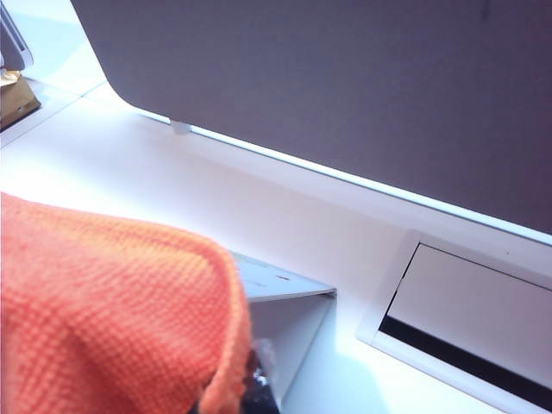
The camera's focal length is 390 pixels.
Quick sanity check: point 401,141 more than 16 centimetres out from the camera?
Yes
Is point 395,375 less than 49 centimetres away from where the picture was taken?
Yes
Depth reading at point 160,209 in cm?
40.7 centimetres
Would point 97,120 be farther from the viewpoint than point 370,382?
Yes
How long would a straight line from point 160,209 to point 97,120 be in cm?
21.9 centimetres
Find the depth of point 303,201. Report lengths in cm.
39.6 centimetres
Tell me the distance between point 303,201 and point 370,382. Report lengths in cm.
18.2 centimetres
